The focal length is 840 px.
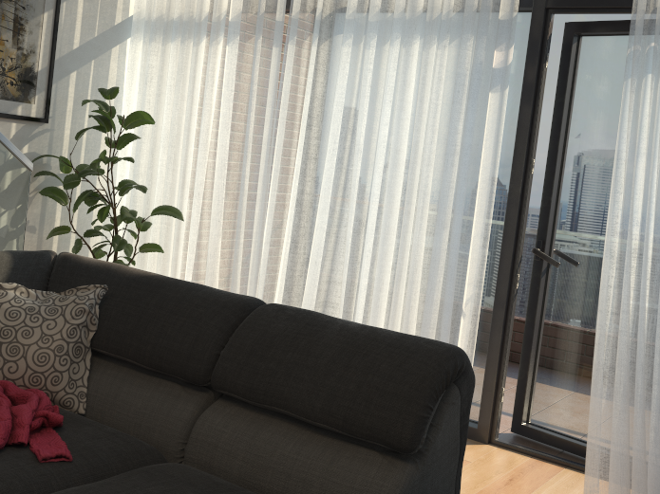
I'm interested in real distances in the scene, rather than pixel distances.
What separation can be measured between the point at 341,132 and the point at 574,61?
1.13 metres

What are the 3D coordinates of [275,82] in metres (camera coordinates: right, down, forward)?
(-0.28, -0.84, 4.24)

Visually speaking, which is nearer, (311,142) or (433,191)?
(433,191)

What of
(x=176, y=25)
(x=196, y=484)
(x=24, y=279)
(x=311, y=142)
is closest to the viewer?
(x=196, y=484)

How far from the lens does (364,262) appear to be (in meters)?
4.02

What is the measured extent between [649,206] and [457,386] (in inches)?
56.8

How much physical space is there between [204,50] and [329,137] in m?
1.01

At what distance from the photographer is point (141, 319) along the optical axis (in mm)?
2554

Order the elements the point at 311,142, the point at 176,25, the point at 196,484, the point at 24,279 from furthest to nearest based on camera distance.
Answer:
the point at 176,25 > the point at 311,142 > the point at 24,279 > the point at 196,484

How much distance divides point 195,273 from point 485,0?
2.09m

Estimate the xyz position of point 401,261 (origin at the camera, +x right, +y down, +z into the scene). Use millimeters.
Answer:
(325, 64, 3877)

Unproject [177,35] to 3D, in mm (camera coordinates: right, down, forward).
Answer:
(-851, -1178, 4608)

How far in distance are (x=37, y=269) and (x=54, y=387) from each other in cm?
54

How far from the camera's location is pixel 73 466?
6.68ft

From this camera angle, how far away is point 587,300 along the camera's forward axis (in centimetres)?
389

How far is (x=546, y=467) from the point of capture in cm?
372

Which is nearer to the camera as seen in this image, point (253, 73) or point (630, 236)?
point (630, 236)

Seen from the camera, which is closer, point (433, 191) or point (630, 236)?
point (630, 236)

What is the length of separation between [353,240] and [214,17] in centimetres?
147

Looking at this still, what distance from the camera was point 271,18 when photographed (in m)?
4.37

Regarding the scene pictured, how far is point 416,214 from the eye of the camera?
12.6 ft

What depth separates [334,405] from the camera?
213 cm

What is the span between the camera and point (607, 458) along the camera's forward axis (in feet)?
10.2
